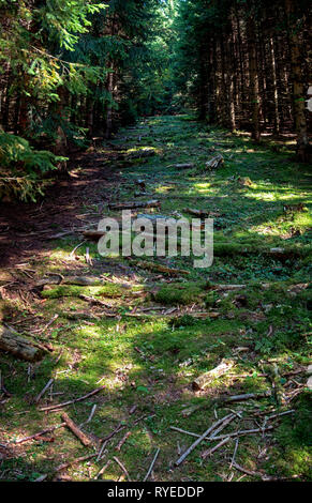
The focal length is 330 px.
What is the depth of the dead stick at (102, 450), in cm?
327.0
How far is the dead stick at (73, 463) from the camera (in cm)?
311.7
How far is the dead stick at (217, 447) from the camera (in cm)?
323.0
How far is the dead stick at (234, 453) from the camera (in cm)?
316.1
